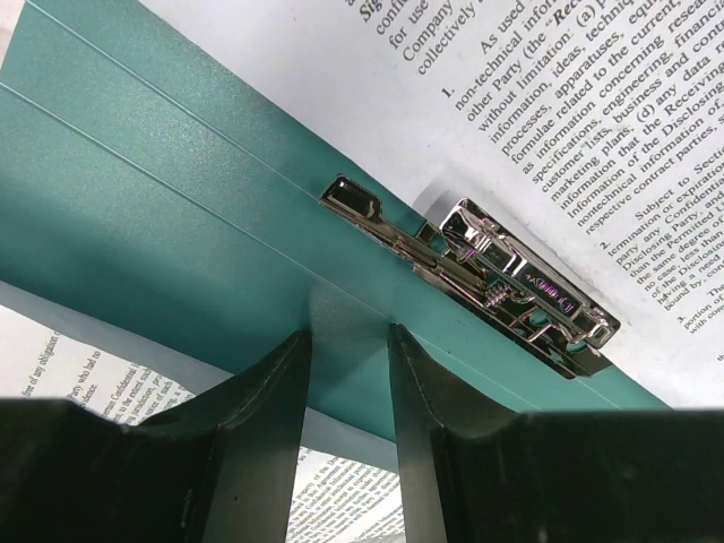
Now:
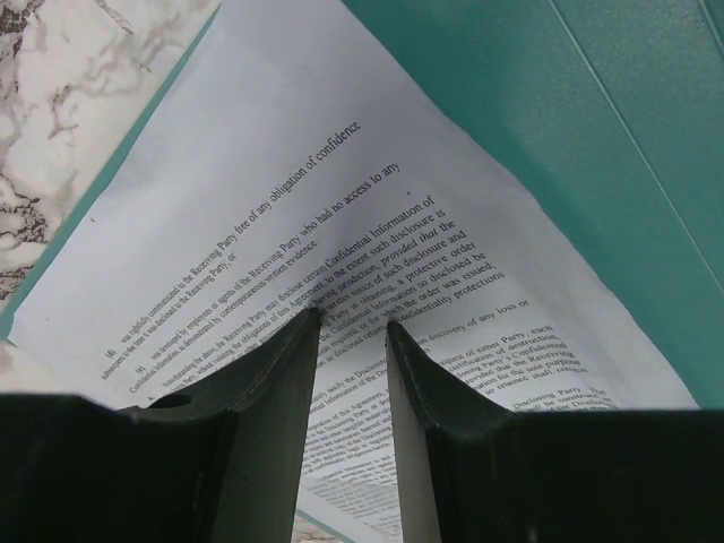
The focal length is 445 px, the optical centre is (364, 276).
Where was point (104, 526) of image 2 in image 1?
on the gripper
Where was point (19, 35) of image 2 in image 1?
out of view
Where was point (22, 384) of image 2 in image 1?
out of view
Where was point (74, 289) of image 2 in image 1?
out of view
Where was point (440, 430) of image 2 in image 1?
on the gripper
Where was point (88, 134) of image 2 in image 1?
out of view
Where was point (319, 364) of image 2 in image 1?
hidden
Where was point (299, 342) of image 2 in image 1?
on the gripper
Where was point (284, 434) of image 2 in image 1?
on the gripper
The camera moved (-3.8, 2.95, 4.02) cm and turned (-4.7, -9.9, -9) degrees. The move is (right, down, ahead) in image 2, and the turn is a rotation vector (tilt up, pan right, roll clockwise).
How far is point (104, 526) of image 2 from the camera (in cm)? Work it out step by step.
Same point in image 1: it moves with the camera, so can't triangulate
Estimated depth ~ 4.0 cm
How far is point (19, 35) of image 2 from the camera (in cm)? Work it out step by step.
Same point in image 1: out of view, so can't triangulate
Estimated depth ~ 11.0 cm
